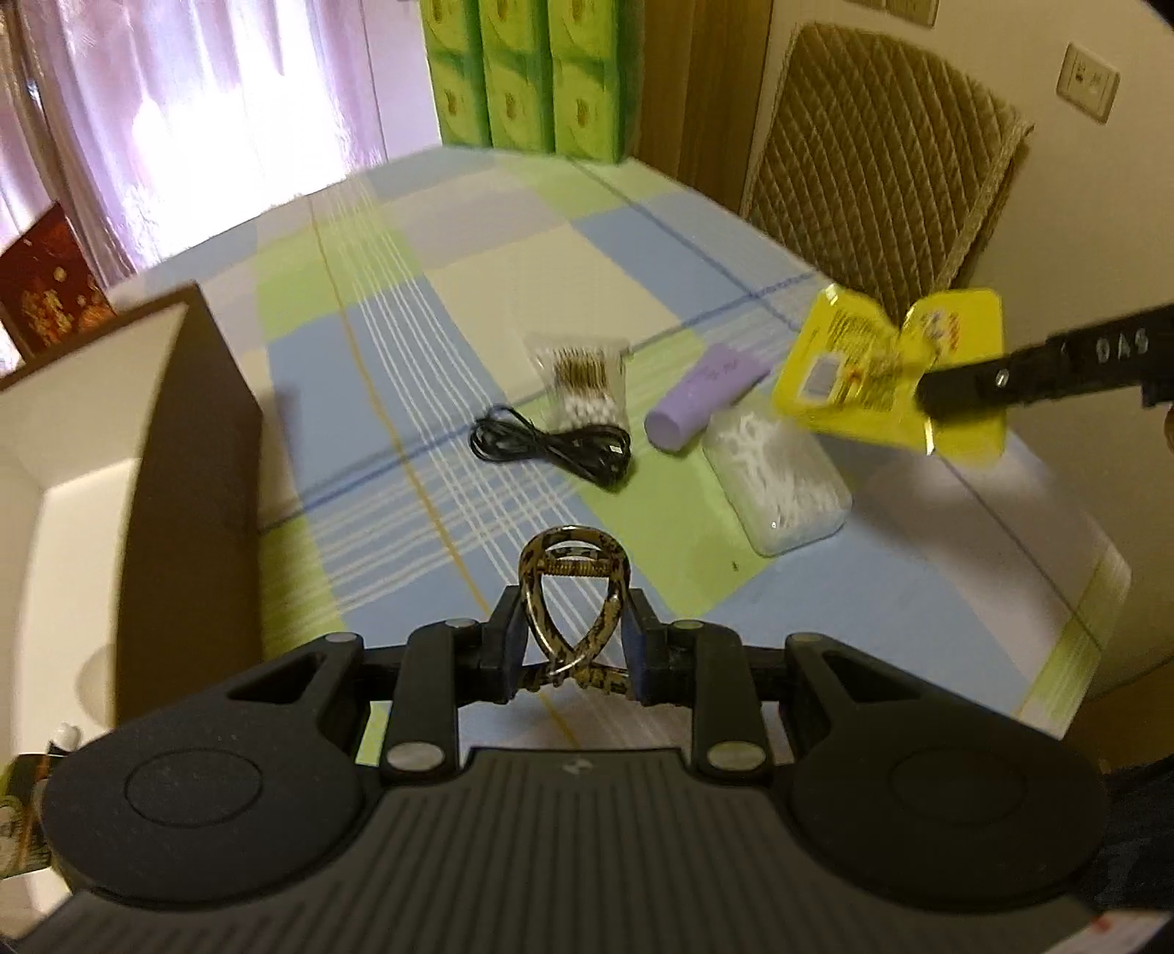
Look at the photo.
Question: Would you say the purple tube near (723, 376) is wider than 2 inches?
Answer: no

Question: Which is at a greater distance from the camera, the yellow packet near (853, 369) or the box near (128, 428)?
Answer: the box

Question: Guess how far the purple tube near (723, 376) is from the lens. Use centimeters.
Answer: roughly 34.3 centimeters

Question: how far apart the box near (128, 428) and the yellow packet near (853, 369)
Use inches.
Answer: roughly 17.9 inches

